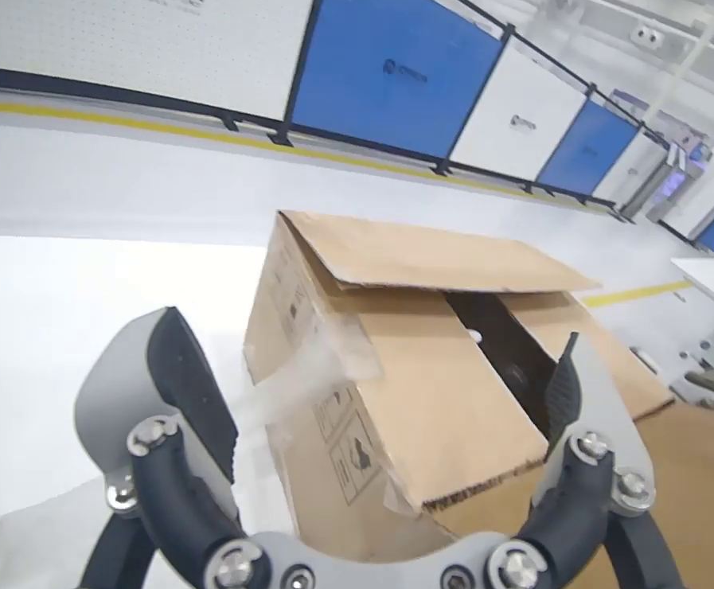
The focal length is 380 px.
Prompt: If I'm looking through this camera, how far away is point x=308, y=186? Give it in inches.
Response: Roughly 85.3in.

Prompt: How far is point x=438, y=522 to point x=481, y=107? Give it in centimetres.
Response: Straight line: 324.1cm.

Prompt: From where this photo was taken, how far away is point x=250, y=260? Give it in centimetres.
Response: Its depth is about 50.7cm.

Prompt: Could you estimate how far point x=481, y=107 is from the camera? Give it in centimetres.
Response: It's 287.1cm away.

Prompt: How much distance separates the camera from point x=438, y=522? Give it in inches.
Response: Approximately 6.0in.

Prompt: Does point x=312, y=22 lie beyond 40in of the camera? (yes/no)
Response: Yes

